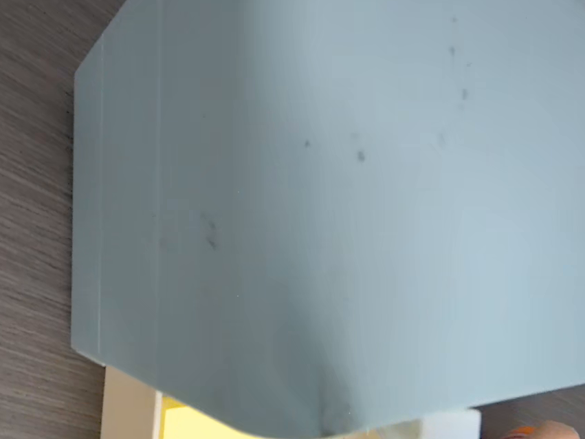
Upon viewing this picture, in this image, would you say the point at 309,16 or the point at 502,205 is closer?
the point at 309,16

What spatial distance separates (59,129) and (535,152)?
19.9 centimetres

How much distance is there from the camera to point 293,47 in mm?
113

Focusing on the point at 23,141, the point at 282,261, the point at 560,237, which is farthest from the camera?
the point at 23,141

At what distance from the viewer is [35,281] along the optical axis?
20.4 centimetres

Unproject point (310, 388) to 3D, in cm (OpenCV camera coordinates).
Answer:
(0.3, 3.5, 10.3)

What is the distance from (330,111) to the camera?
0.113 m

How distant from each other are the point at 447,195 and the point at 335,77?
4.6cm

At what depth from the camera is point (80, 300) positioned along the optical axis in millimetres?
197

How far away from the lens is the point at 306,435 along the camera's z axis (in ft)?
0.336

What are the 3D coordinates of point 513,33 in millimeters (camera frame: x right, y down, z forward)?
(62, -51, 169)

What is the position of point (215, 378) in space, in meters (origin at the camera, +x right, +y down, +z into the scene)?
(-0.020, 0.038, 0.116)

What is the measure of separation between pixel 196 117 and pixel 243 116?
0.87 inches

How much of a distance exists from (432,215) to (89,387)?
0.592 ft

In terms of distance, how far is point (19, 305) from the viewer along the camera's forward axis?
0.198 m

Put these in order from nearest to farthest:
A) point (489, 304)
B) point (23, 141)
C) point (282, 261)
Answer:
point (282, 261), point (489, 304), point (23, 141)

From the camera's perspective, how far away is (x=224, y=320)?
0.373 ft

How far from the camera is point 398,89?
0.423 feet

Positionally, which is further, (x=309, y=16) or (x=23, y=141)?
(x=23, y=141)

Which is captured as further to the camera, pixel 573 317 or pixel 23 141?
pixel 23 141

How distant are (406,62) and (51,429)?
208mm

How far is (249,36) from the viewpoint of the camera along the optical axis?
0.116m

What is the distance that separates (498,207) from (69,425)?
0.202 metres
